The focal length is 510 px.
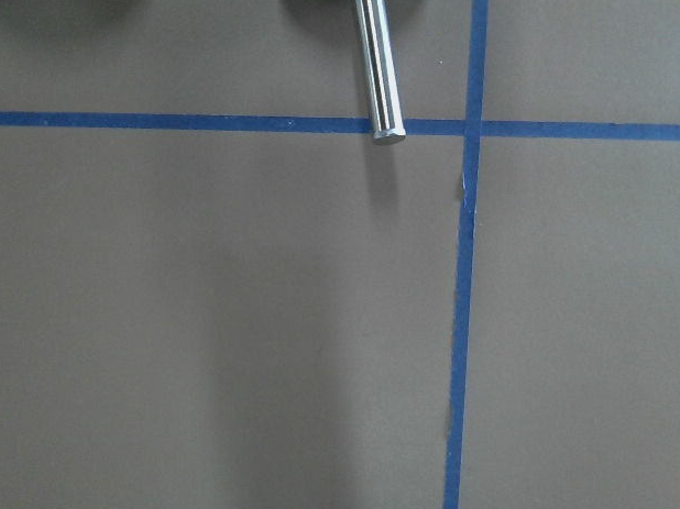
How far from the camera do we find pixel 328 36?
0.327m

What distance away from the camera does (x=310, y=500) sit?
0.349 meters

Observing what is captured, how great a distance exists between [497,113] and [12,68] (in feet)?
1.073

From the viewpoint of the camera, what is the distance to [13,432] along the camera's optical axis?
36.3cm

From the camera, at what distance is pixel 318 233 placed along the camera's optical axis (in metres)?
0.336

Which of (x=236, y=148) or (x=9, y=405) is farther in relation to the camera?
(x=9, y=405)

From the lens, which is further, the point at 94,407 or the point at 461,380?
the point at 94,407

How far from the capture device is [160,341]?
1.149 feet

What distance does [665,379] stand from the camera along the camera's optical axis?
0.325m

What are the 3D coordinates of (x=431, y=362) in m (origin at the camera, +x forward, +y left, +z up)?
(0.336, -0.060, -0.071)

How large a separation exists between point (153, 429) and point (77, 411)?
0.056 meters

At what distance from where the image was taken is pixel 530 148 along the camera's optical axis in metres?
0.322

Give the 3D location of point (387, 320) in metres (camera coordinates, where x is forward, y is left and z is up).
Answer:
(0.336, -0.032, -0.044)

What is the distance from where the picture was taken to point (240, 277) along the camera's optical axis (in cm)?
34.2

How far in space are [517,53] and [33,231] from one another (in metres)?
0.344

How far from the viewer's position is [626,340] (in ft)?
1.066

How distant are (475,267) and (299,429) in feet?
0.526

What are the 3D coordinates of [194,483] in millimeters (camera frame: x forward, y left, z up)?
(355, 101, -159)

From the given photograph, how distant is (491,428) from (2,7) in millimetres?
435

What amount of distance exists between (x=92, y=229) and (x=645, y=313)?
0.368m
